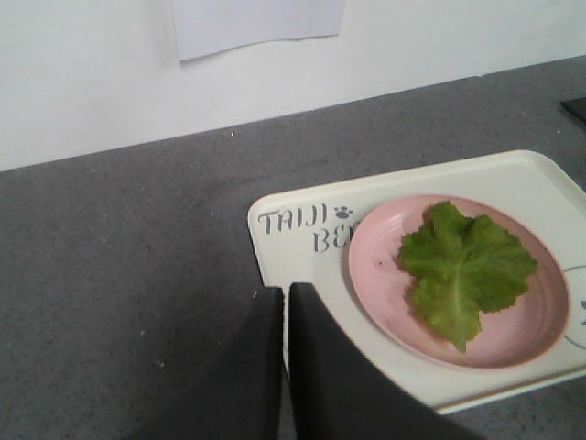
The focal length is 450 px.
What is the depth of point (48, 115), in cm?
54.4
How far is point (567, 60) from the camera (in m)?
0.747
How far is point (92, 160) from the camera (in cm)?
58.9
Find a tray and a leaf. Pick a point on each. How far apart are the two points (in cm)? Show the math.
Tray: at (302, 228), depth ≈ 49.6 cm
Leaf: at (471, 266), depth ≈ 42.8 cm
Gap in the image plane ≈ 15.9 cm
Depth gap = 49.6 - 42.8 = 6.8 cm
Straight-line distance = √(gap in the image plane² + depth gap²) = √(15.9² + 6.8²) = 17.3 cm
